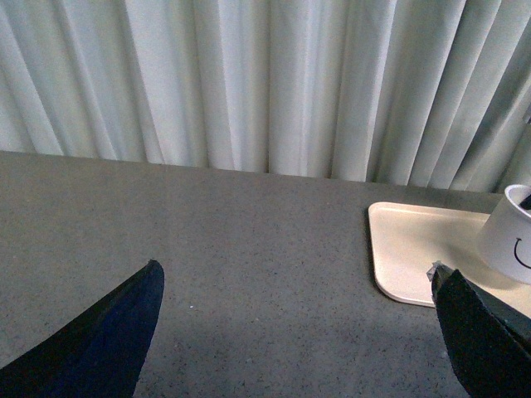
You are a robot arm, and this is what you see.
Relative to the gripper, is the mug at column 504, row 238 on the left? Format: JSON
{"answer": false}
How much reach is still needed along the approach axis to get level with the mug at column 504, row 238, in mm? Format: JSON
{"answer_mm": 225}
